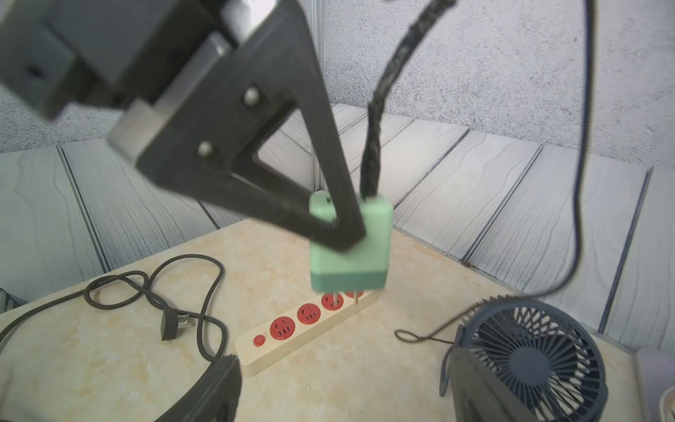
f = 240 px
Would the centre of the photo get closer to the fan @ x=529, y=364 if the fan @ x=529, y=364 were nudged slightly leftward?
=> yes
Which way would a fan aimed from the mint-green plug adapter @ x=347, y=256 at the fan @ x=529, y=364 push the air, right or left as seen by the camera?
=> right
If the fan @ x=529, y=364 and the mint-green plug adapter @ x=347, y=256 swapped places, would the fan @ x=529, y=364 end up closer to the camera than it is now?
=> yes
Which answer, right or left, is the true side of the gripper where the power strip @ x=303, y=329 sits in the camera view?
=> left
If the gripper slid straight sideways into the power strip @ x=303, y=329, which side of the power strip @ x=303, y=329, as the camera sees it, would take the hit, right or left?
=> right
